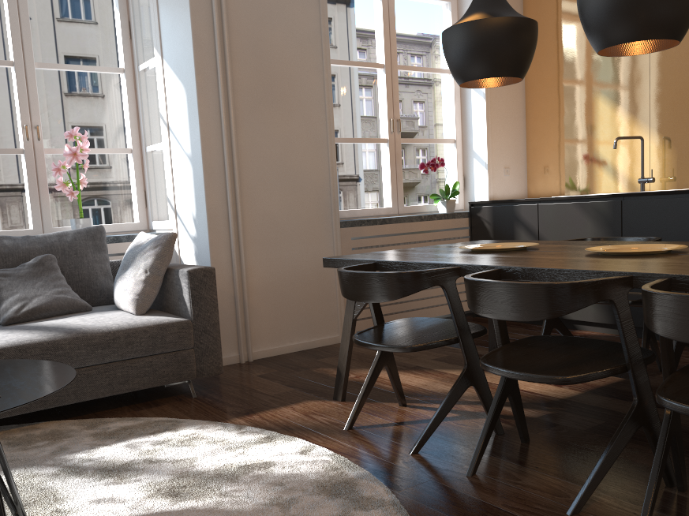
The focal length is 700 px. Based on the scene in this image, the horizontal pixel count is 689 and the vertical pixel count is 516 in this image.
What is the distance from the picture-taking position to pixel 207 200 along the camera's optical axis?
410cm

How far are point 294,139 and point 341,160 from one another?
159ft

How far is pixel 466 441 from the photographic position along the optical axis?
8.60ft

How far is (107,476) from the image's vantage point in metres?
2.43

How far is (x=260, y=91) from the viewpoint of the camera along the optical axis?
4.28m

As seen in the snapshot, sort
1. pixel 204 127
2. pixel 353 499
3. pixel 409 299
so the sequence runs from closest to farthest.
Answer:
pixel 353 499 → pixel 204 127 → pixel 409 299

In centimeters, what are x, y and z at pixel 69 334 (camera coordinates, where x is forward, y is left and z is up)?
(313, 124, -35)

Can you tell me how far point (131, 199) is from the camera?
5206cm

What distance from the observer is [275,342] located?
14.4ft

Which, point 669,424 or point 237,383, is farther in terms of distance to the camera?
point 237,383

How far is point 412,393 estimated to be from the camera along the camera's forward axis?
3.33m

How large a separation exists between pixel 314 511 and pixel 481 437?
0.65 metres

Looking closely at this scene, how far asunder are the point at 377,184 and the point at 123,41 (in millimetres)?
54501

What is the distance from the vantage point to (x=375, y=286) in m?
2.53

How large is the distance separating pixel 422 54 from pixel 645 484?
60812 millimetres

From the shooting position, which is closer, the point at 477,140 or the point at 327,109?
the point at 327,109

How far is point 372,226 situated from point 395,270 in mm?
1954

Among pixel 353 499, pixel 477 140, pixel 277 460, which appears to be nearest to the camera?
pixel 353 499

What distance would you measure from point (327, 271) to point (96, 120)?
51110mm

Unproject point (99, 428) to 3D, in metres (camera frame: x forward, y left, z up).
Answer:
(3.01, 1.07, -0.75)

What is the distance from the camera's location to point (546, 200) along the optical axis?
15.6 ft

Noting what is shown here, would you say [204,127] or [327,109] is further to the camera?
[327,109]

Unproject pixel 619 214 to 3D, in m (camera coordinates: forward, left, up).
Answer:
(4.31, -1.69, 0.27)
